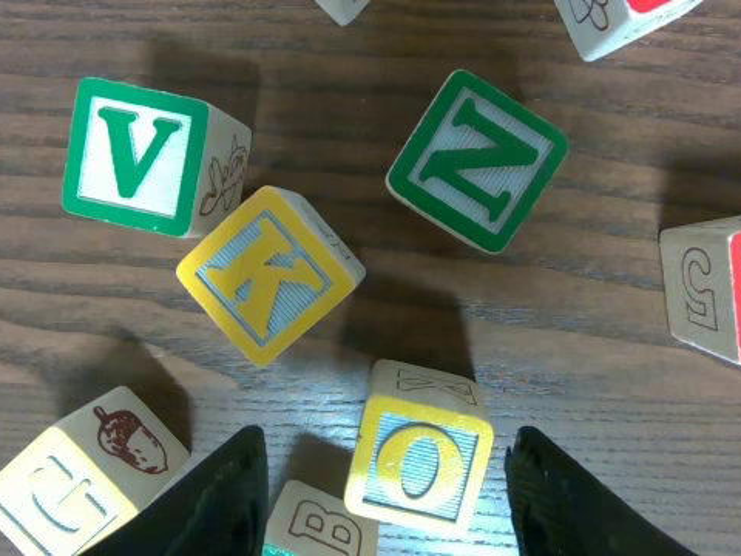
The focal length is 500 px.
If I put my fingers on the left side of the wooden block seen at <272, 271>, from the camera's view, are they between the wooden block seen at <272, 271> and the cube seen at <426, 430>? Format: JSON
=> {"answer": "no"}
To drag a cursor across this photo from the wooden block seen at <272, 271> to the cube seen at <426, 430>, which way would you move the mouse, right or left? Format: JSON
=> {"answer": "right"}
